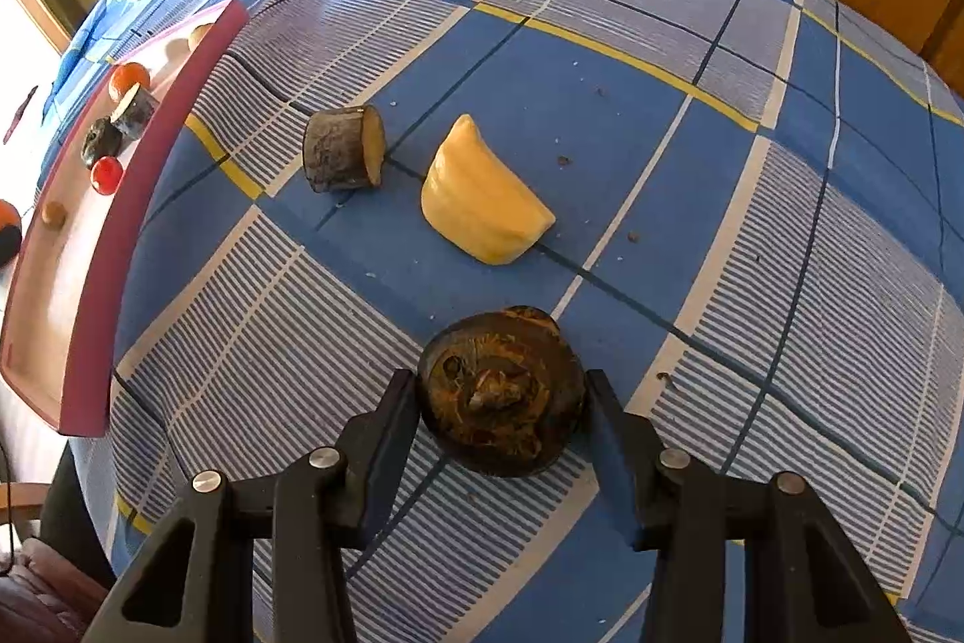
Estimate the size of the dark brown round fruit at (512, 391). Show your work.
Physical span ~ 4.5 cm
Opposite edges: (422, 415), (583, 374)
Apparent span = sqrt((583 - 422)**2 + (415 - 374)**2) = 166 px
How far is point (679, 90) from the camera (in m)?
0.17
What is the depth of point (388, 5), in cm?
21.0
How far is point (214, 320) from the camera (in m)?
0.14
